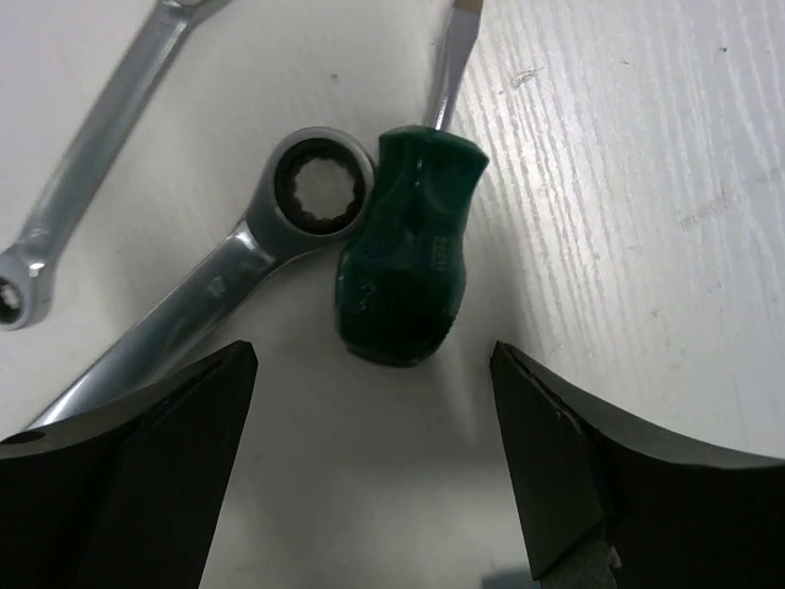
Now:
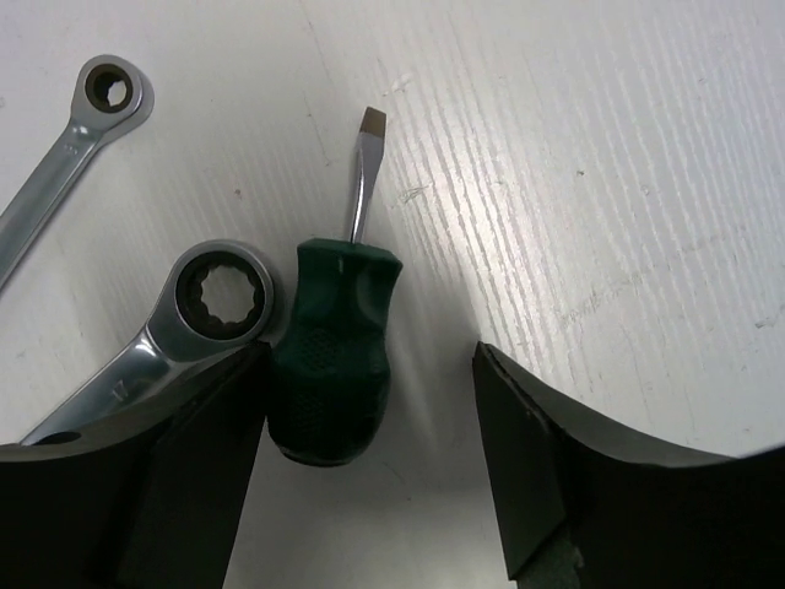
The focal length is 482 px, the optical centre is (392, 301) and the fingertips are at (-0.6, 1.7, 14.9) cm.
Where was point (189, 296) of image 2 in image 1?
[286, 187]
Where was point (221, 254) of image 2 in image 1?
[320, 142]
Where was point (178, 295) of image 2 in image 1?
[276, 185]
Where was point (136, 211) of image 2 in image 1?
[229, 98]
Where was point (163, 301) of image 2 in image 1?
[260, 192]
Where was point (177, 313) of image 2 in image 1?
[274, 205]
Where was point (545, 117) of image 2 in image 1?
out of view
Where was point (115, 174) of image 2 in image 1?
[206, 57]
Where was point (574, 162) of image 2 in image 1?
[717, 36]
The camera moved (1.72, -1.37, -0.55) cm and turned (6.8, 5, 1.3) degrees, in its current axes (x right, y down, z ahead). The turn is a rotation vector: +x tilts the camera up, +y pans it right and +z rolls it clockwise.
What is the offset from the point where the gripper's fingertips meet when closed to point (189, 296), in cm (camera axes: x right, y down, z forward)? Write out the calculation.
Same point in image 1: (286, 187)
Lens distortion: small
With the camera's turn undone = (286, 187) rotated by (-6.8, -5, -1.3) degrees = (242, 247)
Parallax in x = 242 − 189 = 53 px
Pixels from centre = 242 − 392 = -150 px
Depth = (focal length × move right − pixels from centre × move ahead) ÷ parallax = (482 × 1.72 − (-150) × (-0.55)) ÷ 53 = (829.04 − 82.5) ÷ 53 = 746.54 ÷ 53 = 14.1 cm
Right of the camera = (x − centre x) × depth ÷ focal length = (189 − 392) × 14.1 ÷ 482 = -5.9 cm
Down from the camera = (y − centre y) × depth ÷ focal length = (296 − 301) × 14.1 ÷ 482 = -0.1 cm
Offset = (right, down, depth) − fingertips = (-5.9, -0.1, 14.1) − (-0.6, 1.7, 14.9) = (-5.3, -1.8, -0.8) cm
Would the fingertips close on that exact spot? no
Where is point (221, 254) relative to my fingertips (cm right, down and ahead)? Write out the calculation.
Same point in image 1: (320, 142)
Lens distortion: small
With the camera's turn undone = (320, 142) rotated by (-6.8, -5, -1.3) degrees = (276, 203)
Parallax in x = 276 − 221 = 55 px
Pixels from centre = 276 − 392 = -116 px
Depth = (focal length × move right − pixels from centre × move ahead) ÷ parallax = (482 × 1.72 − (-116) × (-0.55)) ÷ 55 = (829.04 − 63.8) ÷ 55 = 765.24 ÷ 55 = 13.9 cm
Right of the camera = (x − centre x) × depth ÷ focal length = (221 − 392) × 13.9 ÷ 482 = -4.9 cm
Down from the camera = (y − centre y) × depth ÷ focal length = (254 − 301) × 13.9 ÷ 482 = -1.4 cm
Offset = (right, down, depth) − fingertips = (-4.9, -1.4, 13.9) − (-0.6, 1.7, 14.9) = (-4.3, -3.1, -1.0) cm
Would the fingertips close on that exact spot? no
